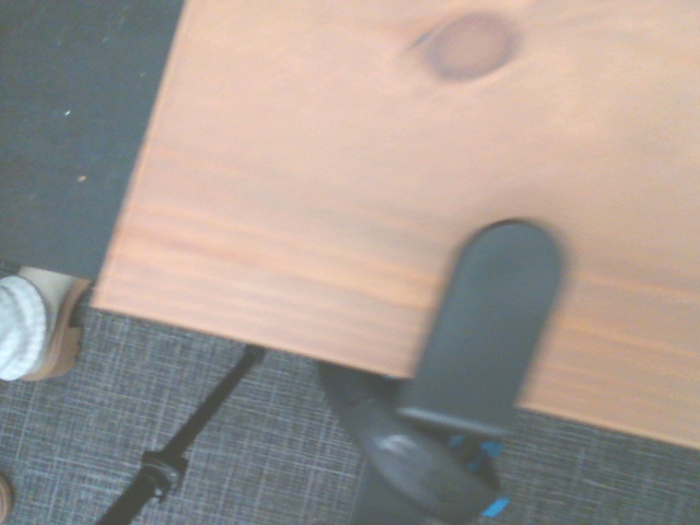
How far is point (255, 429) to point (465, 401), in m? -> 0.81
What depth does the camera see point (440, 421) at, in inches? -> 8
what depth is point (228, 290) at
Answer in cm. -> 22
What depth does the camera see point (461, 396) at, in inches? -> 8
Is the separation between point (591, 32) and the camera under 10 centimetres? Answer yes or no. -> no
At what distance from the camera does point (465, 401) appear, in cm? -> 21
